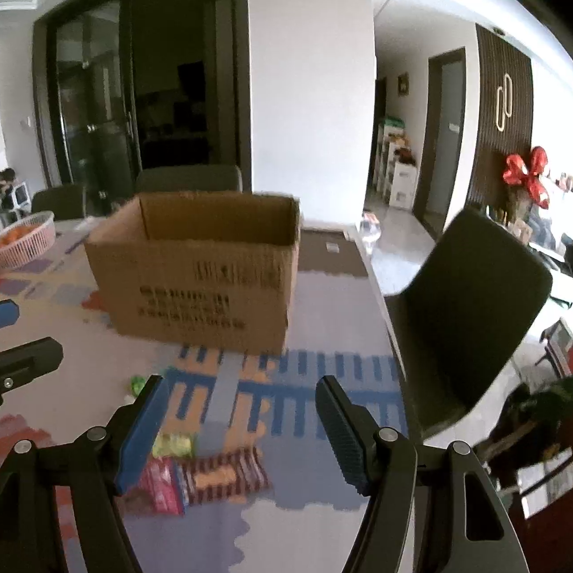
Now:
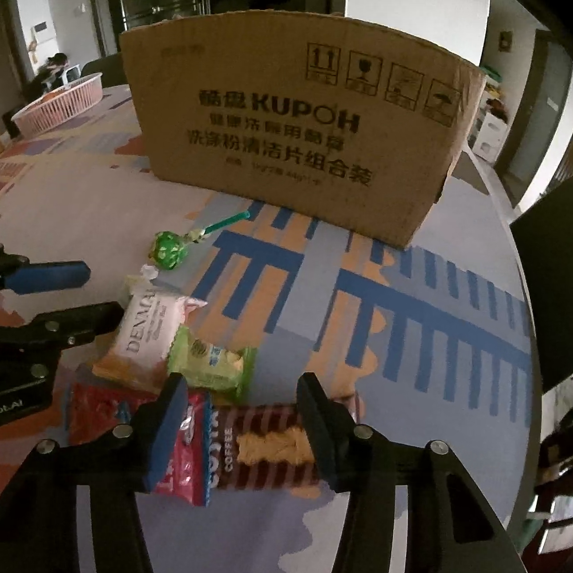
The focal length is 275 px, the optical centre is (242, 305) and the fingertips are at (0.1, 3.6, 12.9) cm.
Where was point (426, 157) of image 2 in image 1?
[271, 309]
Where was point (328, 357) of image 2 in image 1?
[236, 430]
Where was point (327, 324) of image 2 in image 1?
[234, 413]
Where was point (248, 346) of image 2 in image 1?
[191, 431]
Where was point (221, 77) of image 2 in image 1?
[150, 279]
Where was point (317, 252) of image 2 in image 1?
[225, 372]
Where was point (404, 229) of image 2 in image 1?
[275, 346]
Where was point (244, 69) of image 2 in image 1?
[162, 275]
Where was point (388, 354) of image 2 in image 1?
[273, 422]
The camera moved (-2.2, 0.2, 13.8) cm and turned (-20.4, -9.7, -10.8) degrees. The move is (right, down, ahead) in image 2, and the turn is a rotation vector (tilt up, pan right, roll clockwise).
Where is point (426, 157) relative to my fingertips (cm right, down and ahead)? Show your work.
Same point in image 1: (271, 309)
Lens distortion: too large to triangulate
Depth ≈ 11.1 cm
Right of the camera ≈ 10.3 cm
Down from the camera ≈ -8.3 cm
From the fingertips = (right, down, depth) - fingertips = (10.3, -8.3, 11.1) - (0.1, 3.6, 12.9) = (10.2, -11.9, -1.8) cm
Between the fingers? no
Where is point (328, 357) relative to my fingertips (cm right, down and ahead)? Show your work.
Same point in image 1: (236, 430)
Lens distortion: too large to triangulate
Depth ≈ 14.5 cm
Right of the camera ≈ 4.8 cm
Down from the camera ≈ 2.9 cm
From the fingertips = (right, down, depth) - fingertips = (4.8, 2.9, 14.5) - (0.1, 3.6, 12.9) = (4.7, -0.7, 1.6) cm
Between the fingers? no
